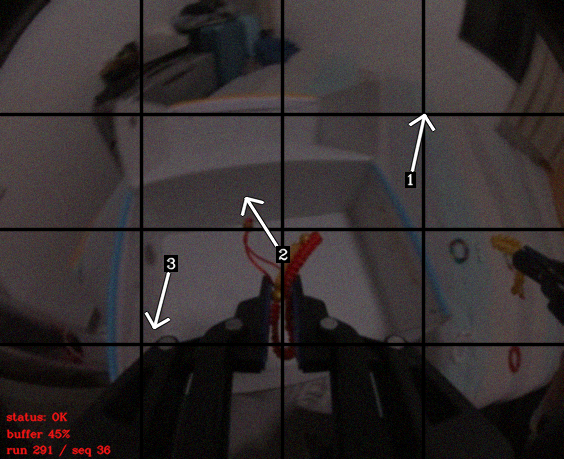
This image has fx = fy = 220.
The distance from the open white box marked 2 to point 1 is 856 millimetres.
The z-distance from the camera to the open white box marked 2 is 296 millimetres.
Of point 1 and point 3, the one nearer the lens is point 3.
